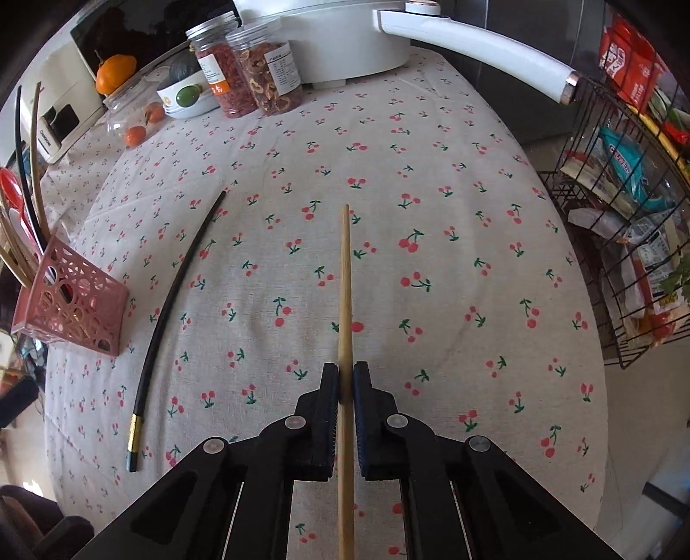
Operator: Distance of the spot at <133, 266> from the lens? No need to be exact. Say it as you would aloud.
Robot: nineteen centimetres
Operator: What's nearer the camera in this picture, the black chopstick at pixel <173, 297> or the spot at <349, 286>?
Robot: the spot at <349, 286>
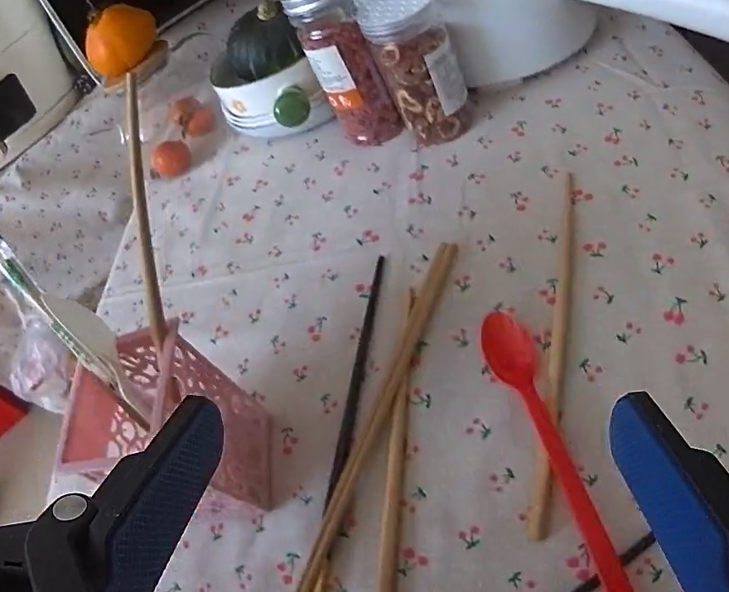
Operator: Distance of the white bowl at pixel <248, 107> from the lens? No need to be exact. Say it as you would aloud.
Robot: forty-three centimetres
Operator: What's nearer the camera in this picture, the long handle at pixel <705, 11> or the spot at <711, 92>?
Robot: the long handle at pixel <705, 11>
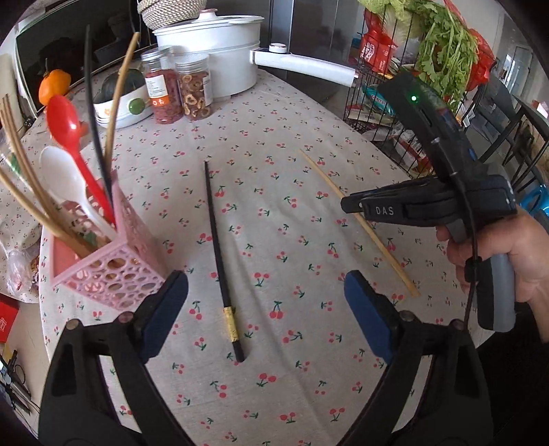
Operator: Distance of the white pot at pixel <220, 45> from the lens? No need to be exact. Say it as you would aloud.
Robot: twenty-seven centimetres
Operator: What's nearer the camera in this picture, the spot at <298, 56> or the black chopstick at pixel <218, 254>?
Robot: the black chopstick at pixel <218, 254>
